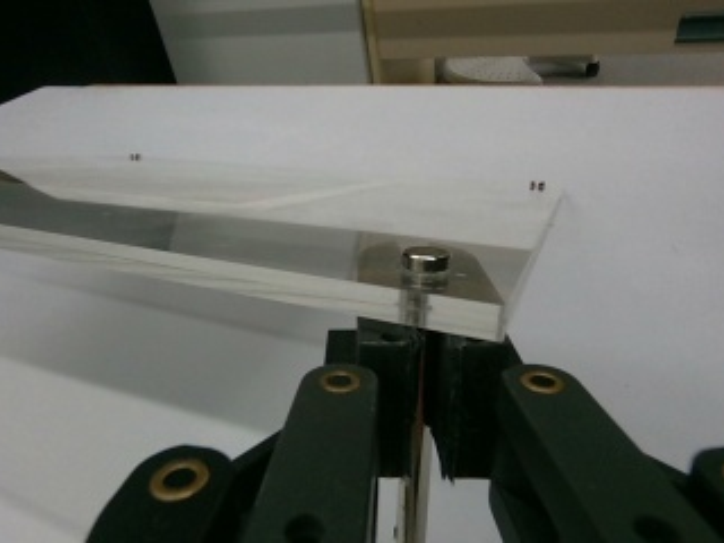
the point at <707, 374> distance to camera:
0.179 meters
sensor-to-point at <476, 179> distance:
0.306 meters
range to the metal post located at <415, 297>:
0.078 meters
